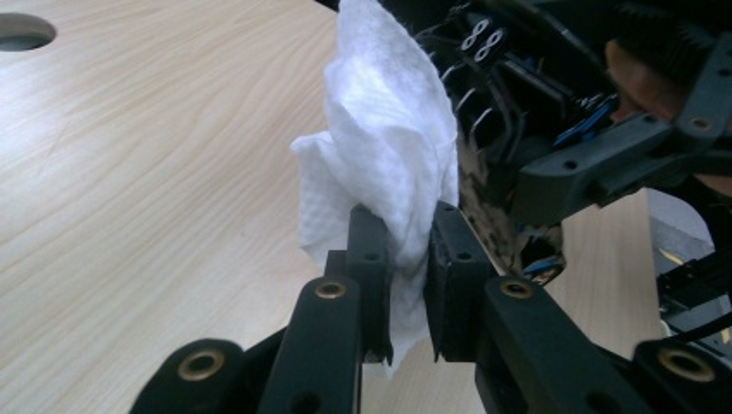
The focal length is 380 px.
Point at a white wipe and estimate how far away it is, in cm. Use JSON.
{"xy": [377, 163], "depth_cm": 9.2}
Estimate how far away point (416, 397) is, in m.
0.194
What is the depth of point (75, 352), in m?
0.165
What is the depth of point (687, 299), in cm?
121.4
